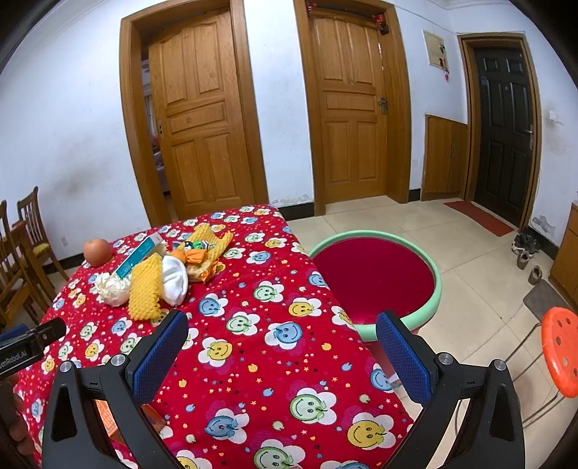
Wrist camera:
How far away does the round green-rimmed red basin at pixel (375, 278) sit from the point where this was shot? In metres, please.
Approximately 0.448 metres
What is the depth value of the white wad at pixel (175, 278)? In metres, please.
Approximately 0.266 metres
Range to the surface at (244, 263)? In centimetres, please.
Approximately 34.2 centimetres
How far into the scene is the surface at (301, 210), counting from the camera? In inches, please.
Approximately 69.3 inches
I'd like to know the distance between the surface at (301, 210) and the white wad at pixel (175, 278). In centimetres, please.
Approximately 155.6 centimetres
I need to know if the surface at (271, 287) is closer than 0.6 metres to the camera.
Yes
